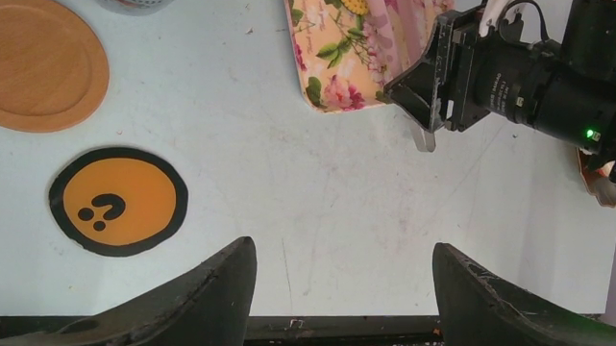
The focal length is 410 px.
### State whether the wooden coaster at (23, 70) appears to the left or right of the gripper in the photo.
left

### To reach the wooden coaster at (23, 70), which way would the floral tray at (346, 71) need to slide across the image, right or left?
left

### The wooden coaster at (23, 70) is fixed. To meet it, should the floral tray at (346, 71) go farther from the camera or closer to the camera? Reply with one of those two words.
closer

